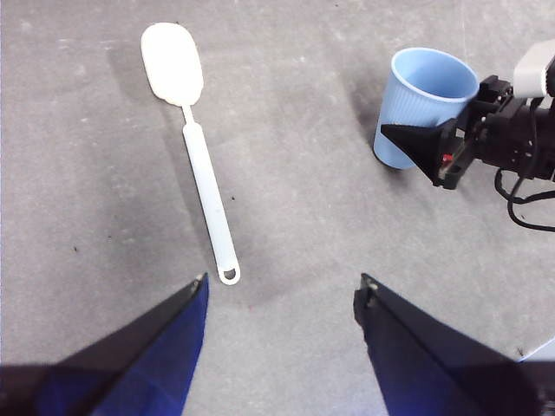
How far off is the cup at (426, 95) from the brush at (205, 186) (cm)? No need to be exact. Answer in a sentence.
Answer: The brush at (205, 186) and the cup at (426, 95) sit about 22 cm from each other.
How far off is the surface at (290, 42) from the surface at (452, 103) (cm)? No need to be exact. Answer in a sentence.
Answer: The surface at (452, 103) and the surface at (290, 42) sit about 25 cm from each other.
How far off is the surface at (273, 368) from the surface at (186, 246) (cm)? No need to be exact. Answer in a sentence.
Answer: The surface at (186, 246) and the surface at (273, 368) sit about 13 cm from each other.
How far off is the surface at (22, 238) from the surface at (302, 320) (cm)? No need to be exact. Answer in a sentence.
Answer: The surface at (302, 320) and the surface at (22, 238) sit about 25 cm from each other.
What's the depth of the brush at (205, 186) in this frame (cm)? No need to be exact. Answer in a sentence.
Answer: From the lens, the brush at (205, 186) is about 38 cm away.
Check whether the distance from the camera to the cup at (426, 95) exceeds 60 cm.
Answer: No.
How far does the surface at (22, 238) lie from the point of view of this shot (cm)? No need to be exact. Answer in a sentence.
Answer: In this image, the depth of the surface at (22, 238) is roughly 33 cm.
